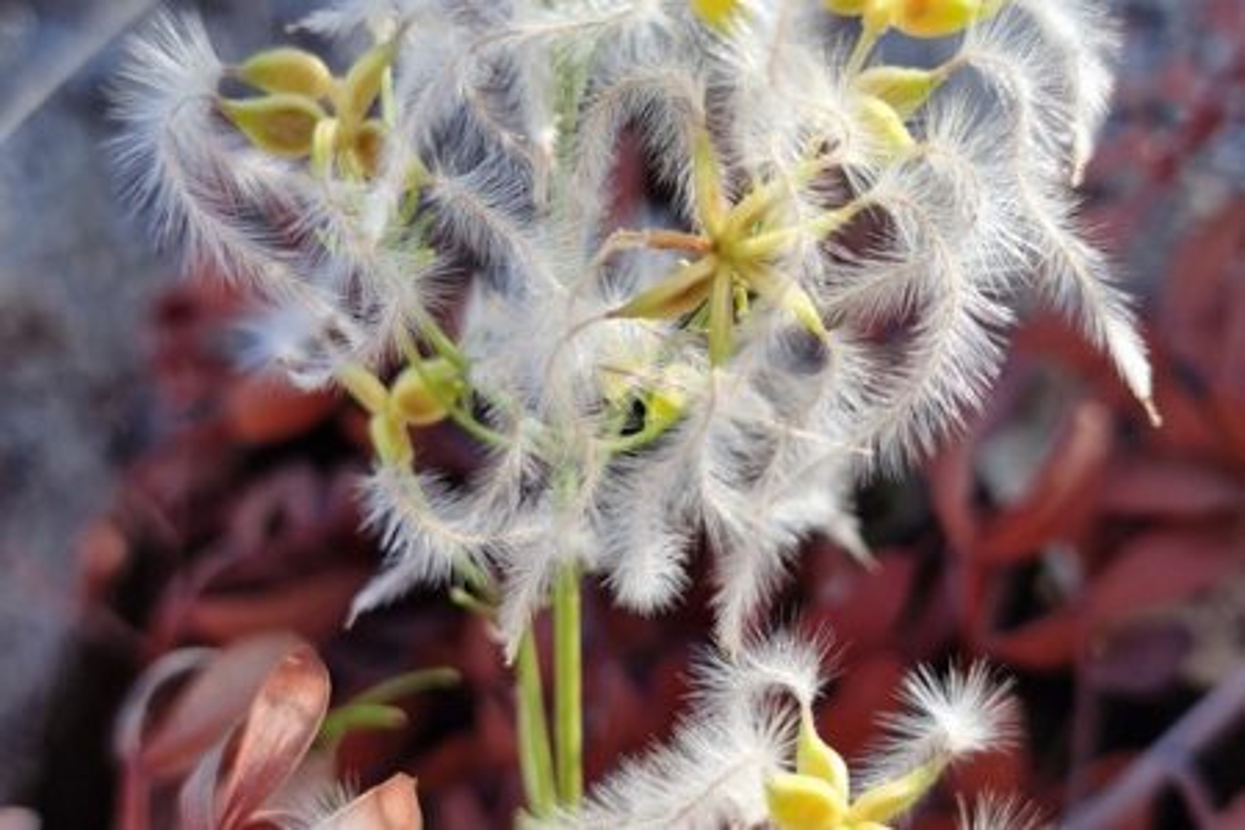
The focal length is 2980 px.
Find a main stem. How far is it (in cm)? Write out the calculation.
Position in the image: (568, 687)
Edge pixels: (565, 565), (571, 806)
Size in the image = √((571 - 565)² + (806 - 565)²) = 241 px
True size ≈ 1.8 cm
Distance from the camera = focal length · true size / size in the image = 2980 · 1.8 / 241 = 22.3 cm
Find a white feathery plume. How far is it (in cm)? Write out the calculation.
Position in the image: (944, 723)
Edge pixels: (861, 776), (1008, 690)
Size in the image = √((1008 - 861)² + (776 - 690)²) = 170 px
True size ≈ 1.2 cm
Distance from the camera = focal length · true size / size in the image = 2980 · 1.2 / 170 = 21.0 cm
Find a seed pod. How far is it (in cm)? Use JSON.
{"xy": [275, 123], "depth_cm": 21.4}
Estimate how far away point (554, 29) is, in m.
0.198
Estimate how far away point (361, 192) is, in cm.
20.8
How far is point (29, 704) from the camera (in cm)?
32.8
